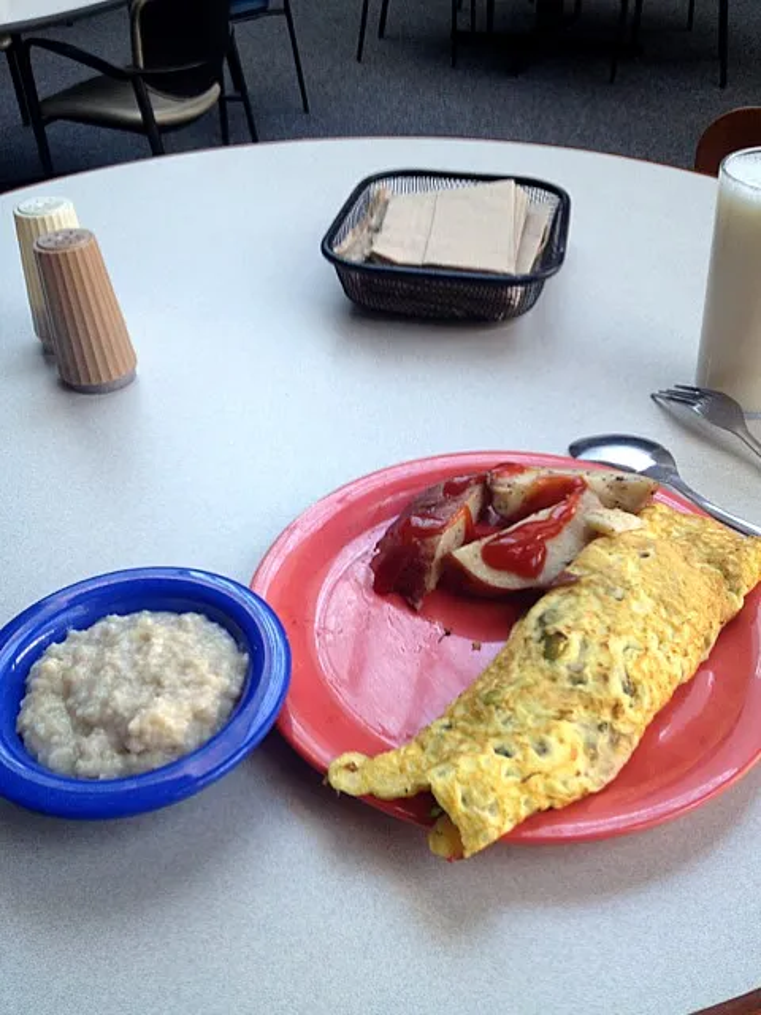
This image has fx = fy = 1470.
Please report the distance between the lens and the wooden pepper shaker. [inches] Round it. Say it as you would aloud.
Thirty-four inches.
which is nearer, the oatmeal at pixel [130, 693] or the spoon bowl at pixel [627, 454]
The oatmeal.
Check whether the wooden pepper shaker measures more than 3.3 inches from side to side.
Nope.
